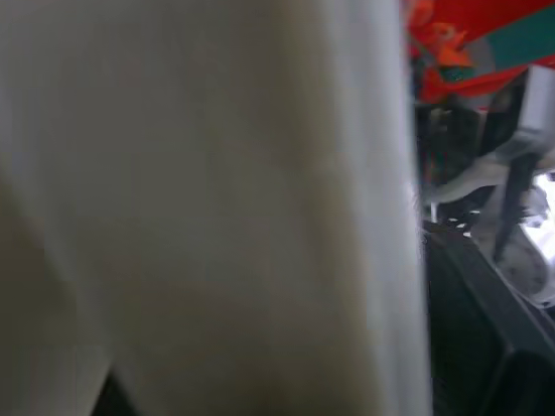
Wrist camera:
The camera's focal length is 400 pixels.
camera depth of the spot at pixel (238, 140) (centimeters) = 6.4
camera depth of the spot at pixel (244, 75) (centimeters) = 6.2
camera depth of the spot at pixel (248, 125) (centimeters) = 6.2
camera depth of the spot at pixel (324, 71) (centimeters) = 6.8
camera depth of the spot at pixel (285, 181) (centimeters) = 6.2
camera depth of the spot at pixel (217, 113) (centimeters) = 6.4
